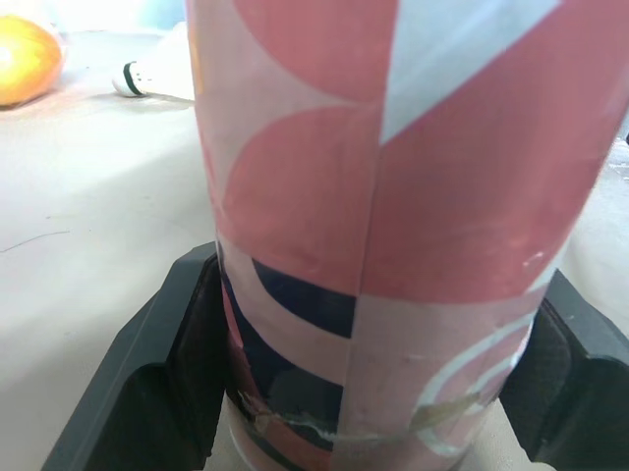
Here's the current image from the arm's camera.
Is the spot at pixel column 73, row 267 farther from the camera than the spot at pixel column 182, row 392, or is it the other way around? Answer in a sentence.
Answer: That's the spot at pixel column 73, row 267.
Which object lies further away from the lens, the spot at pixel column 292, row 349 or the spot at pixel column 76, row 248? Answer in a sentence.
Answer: The more distant is the spot at pixel column 76, row 248.
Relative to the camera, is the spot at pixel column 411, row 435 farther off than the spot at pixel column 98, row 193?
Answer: No.
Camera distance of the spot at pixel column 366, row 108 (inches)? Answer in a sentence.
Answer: The depth is 1.7 inches.
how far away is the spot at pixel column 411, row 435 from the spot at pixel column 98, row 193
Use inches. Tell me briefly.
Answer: About 6.5 inches, straight-line.
